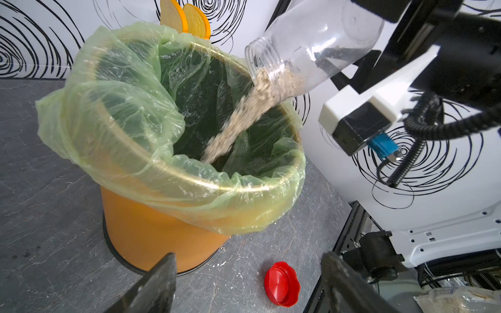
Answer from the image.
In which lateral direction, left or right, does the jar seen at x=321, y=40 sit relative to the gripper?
right
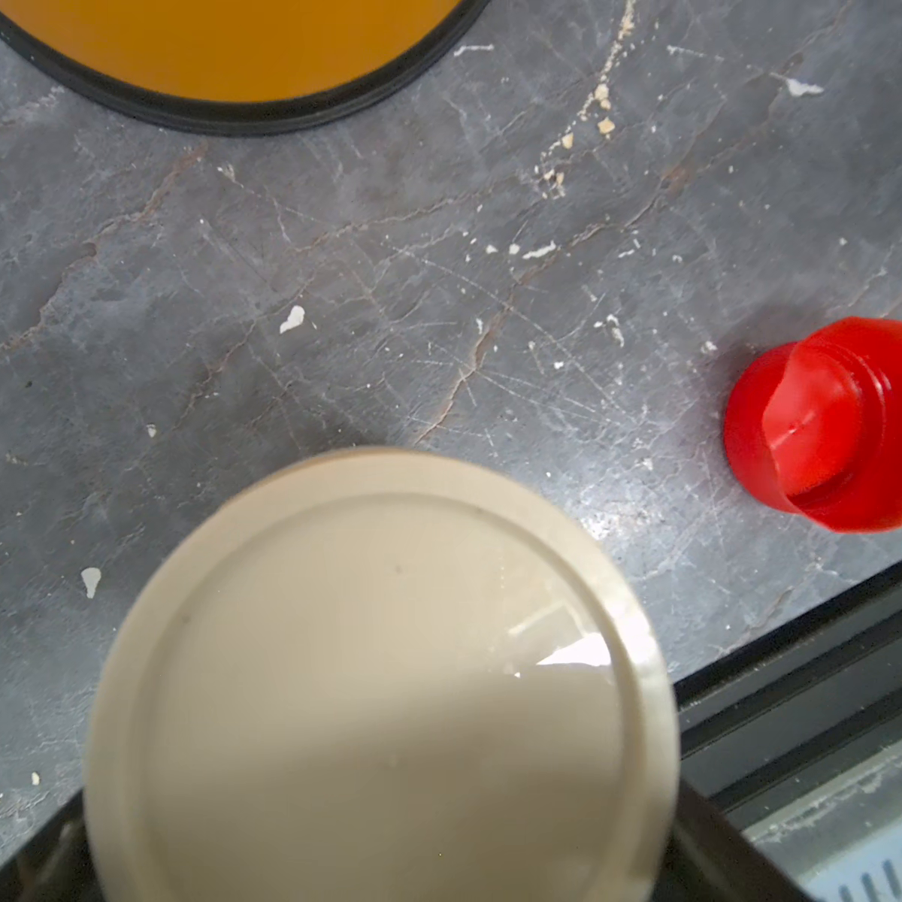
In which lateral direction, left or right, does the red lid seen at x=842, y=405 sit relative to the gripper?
right
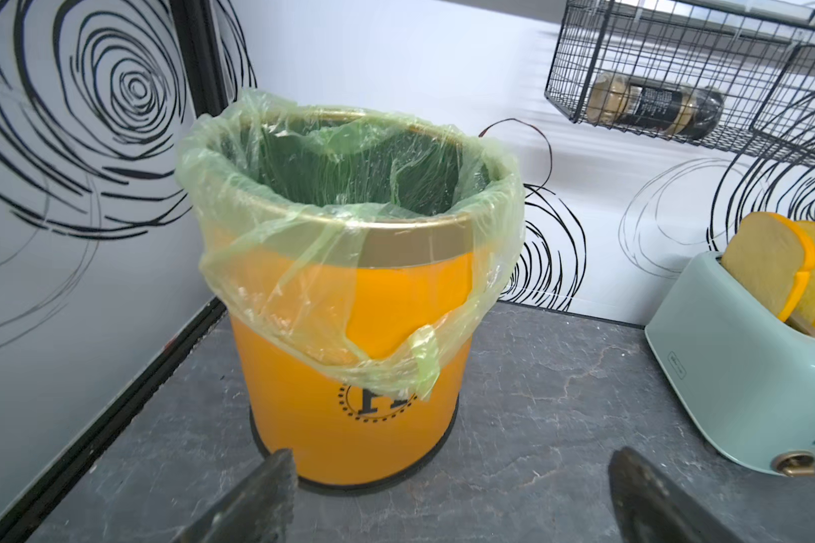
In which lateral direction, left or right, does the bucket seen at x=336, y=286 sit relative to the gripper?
left
